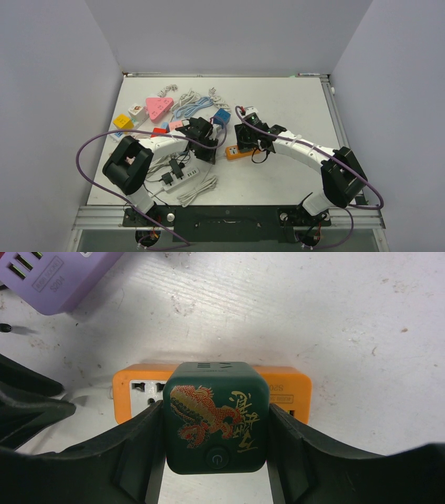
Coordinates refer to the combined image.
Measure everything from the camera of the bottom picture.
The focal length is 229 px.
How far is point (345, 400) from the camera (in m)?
0.211
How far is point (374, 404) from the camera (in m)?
0.209
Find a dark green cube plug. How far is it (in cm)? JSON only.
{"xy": [216, 414], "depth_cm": 11.4}
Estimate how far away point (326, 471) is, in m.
0.059
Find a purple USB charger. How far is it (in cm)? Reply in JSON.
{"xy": [52, 278], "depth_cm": 17.7}
